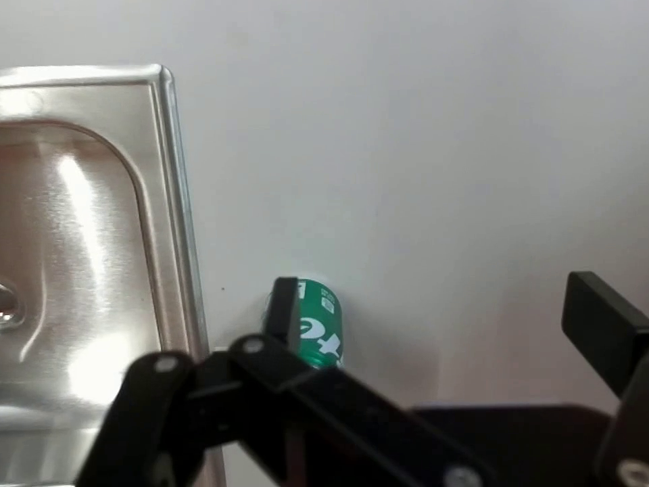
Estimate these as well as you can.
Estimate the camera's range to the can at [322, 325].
About 0.298 meters.
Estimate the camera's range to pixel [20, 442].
About 0.474 meters.
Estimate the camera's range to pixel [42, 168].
About 0.419 meters.
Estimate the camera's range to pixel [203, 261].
About 0.352 meters.
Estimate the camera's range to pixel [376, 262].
About 0.348 meters.
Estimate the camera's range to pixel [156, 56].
About 0.307 meters.
